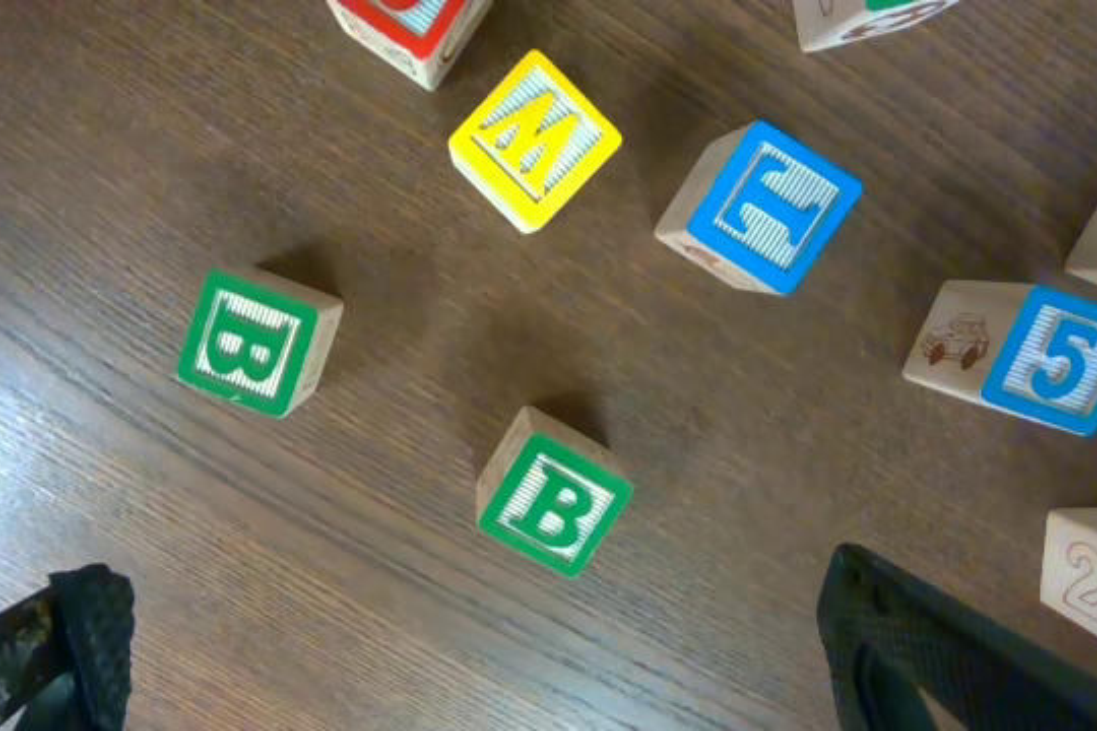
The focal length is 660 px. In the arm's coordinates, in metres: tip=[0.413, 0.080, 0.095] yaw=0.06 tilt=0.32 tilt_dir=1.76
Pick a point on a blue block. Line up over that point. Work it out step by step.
Blue block: pixel (1045, 384)
Spot straight below the gripper: (468, 433)
Offset right in the picture ≈ 0.140 m
Offset up in the picture ≈ 0.022 m
Picture right, in the arm's axes = (cos(yaw), sin(yaw)) = (cos(0.06), sin(0.06)) = (0.998, 0.060)
Picture up, in the arm's axes = (-sin(yaw), cos(yaw)) = (-0.060, 0.998)
Move = offset right · picture right + offset up · picture up = 0.140 · (0.998, 0.060) + 0.022 · (-0.060, 0.998) = (0.138, 0.030) m
New position = tip + move = (0.413, 0.080) + (0.138, 0.030) = (0.551, 0.110) m
Length of the move = √(0.138² + 0.030²) = 0.141 m
Already lined up (within 0.02 m)? 0.141 ≥ 0.02, so no
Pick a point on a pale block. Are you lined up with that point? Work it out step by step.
Pale block: pixel (1075, 526)
Spot straight below the gripper: (468, 433)
Offset right in the picture ≈ 0.173 m
Offset up in the picture ≈ -0.022 m
Picture right, in the arm's axes = (cos(yaw), sin(yaw)) = (cos(0.06), sin(0.06)) = (0.998, 0.060)
Picture up, in the arm's axes = (-sin(yaw), cos(yaw)) = (-0.060, 0.998)
Move = offset right · picture right + offset up · picture up = 0.173 · (0.998, 0.060) + (-0.022) · (-0.060, 0.998) = (0.174, -0.012) m
New position = tip + move = (0.413, 0.080) + (0.174, -0.012) = (0.587, 0.068) m
Length of the move = √(0.174² + (-0.012)²) = 0.174 m
Lined up (within 0.02 m)? 0.174 ≥ 0.02, so no
